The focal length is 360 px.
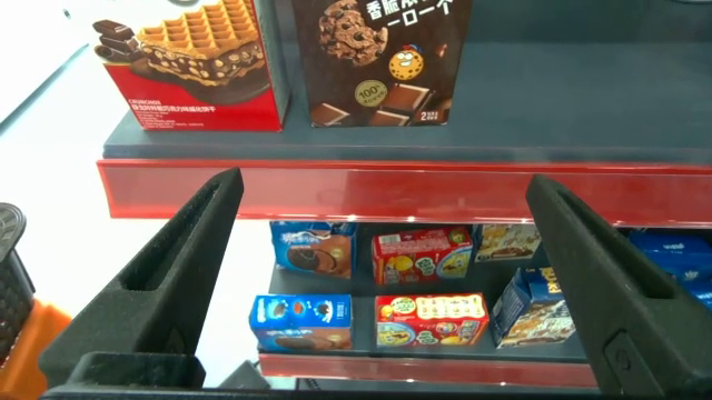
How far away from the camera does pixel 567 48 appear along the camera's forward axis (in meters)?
0.299

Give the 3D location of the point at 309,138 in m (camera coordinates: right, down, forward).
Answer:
(-0.029, -0.043, 0.234)

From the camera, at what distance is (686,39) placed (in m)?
0.306

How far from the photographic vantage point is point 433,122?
23.6 centimetres

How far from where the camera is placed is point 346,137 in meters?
0.233

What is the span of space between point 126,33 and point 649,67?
1.180 feet

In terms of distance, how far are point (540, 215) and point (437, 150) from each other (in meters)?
0.114

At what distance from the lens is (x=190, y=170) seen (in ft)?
0.751

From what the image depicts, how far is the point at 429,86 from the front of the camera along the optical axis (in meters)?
0.216

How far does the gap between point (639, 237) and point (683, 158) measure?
369mm

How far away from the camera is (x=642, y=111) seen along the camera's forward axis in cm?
24.3

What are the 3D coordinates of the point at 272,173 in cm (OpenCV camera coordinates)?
(-5.2, -2.0, 22.9)

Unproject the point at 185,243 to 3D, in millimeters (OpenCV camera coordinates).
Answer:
(-43, 10, 93)

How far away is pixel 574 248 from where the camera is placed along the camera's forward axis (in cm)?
9.9

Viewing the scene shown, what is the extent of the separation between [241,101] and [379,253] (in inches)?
14.28

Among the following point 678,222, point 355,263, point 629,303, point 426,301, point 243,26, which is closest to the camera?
point 629,303

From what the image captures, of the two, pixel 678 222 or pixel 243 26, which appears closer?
pixel 243 26

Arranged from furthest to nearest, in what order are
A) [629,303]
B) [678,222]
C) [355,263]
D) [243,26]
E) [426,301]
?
[355,263] > [426,301] > [678,222] > [243,26] > [629,303]

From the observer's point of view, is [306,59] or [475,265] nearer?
[306,59]

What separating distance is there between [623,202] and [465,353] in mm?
366

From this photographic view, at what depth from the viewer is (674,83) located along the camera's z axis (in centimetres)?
26.5

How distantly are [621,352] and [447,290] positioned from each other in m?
0.525
